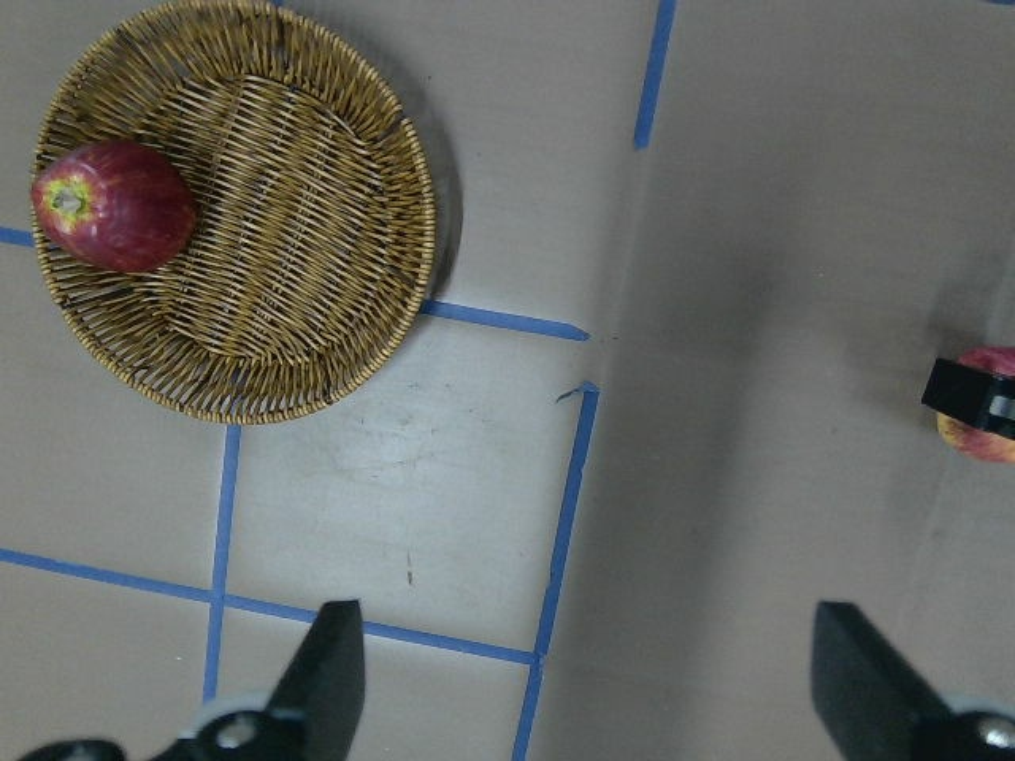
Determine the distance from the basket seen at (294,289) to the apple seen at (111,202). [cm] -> 11.7
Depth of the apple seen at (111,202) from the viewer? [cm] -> 40.3
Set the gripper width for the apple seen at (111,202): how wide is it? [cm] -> 7.7
